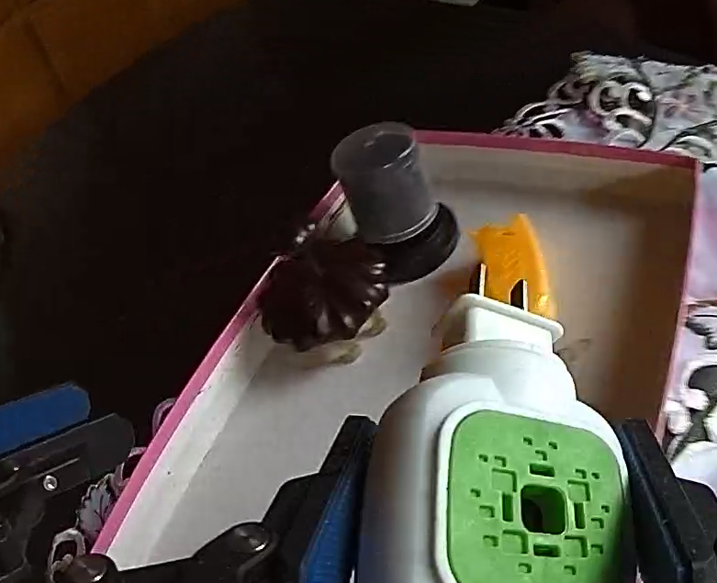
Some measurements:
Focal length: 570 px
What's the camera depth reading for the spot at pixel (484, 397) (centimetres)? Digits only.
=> 9.7
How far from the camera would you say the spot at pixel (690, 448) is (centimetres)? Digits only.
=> 18.6
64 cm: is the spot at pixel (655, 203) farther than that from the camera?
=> nope
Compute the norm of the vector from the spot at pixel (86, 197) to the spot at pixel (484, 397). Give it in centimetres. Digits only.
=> 51.3
